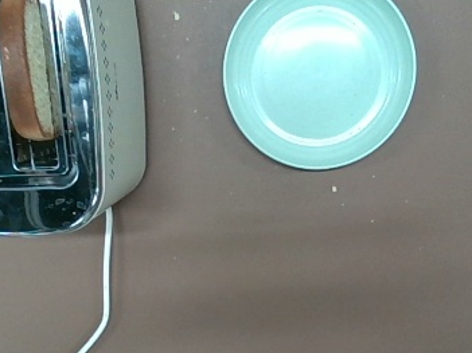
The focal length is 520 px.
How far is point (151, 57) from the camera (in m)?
0.561
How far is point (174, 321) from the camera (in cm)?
63.9
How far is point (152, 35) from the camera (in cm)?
55.5
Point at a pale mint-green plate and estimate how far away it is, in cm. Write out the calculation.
Location: (320, 63)
Edge pixels: (249, 140), (390, 0)
Size in the image = √((390 - 249)² + (140 - 0)²) = 199 px
Actual size ≈ 19.8 cm
Distance = focal length · actual size / size in the image = 520 · 19.8 / 199 = 51.7 cm
